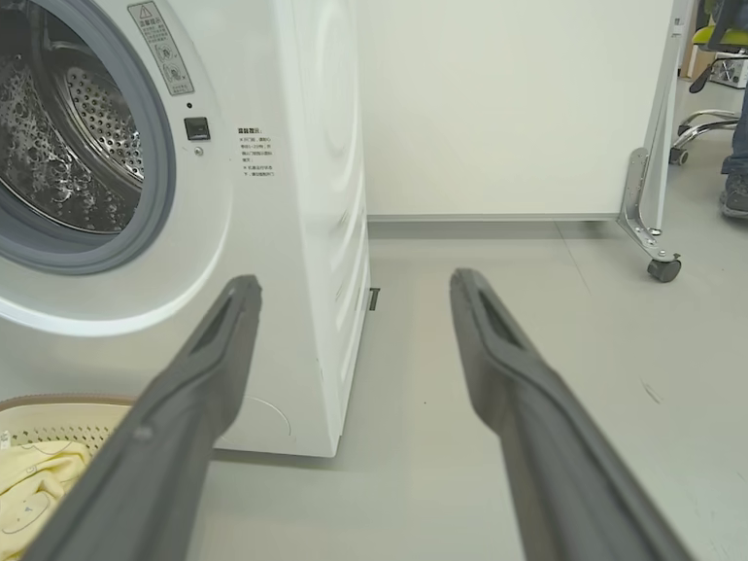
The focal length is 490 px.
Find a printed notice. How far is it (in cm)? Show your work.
Location: (253, 141)
Edges: (254, 127), (258, 177)
Size in pixels = sqrt((258 - 254)**2 + (177 - 127)**2) = 50 px
True size ~ 4.5 cm
Distance from the camera = focal length * true size / size in pixels = 490 * 4.5 / 50 = 44.1 cm
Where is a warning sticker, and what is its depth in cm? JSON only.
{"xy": [145, 13], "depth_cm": 40.8}
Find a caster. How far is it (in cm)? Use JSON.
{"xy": [663, 270], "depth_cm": 94.9}
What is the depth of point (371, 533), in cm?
55.6
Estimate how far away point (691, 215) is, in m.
1.205
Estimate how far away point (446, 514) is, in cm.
57.1
